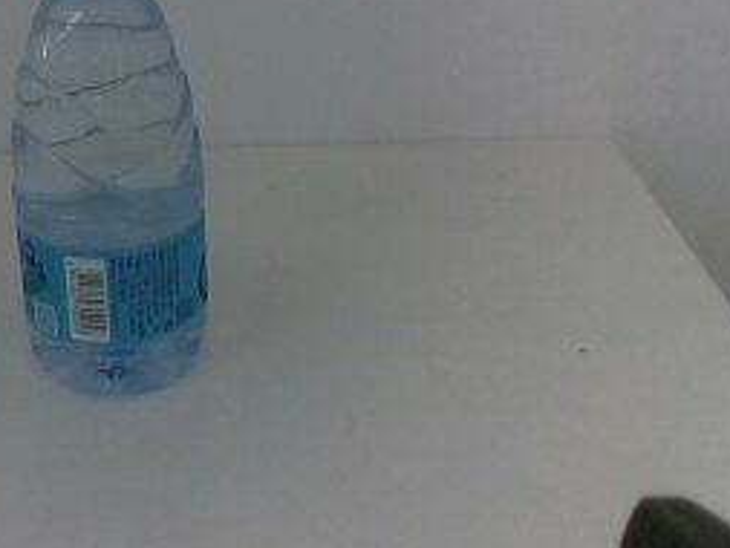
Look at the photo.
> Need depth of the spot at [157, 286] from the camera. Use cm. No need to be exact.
43 centimetres
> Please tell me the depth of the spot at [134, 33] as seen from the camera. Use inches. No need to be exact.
16 inches
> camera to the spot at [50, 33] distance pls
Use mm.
399 millimetres
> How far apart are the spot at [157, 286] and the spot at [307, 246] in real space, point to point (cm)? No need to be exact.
14 centimetres
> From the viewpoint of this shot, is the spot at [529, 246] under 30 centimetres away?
no
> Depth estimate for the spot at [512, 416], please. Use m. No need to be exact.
0.47 metres
